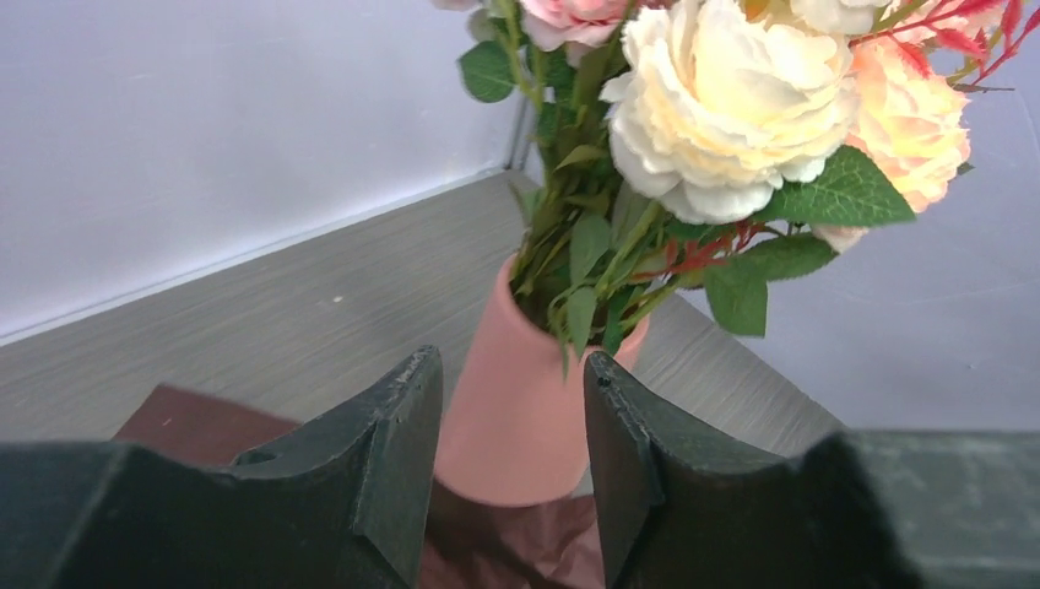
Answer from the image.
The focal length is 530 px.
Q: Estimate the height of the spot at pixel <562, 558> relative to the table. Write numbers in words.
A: Ten centimetres.
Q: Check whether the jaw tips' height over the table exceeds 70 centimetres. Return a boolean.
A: False.
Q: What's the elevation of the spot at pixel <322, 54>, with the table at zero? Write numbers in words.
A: Twenty-one centimetres.
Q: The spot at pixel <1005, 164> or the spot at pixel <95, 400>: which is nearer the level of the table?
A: The spot at pixel <95, 400>.
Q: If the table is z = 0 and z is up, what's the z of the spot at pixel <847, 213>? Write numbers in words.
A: Forty centimetres.
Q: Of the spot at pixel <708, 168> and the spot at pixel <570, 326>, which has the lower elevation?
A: The spot at pixel <570, 326>.
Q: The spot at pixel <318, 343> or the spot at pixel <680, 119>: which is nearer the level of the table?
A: The spot at pixel <318, 343>.
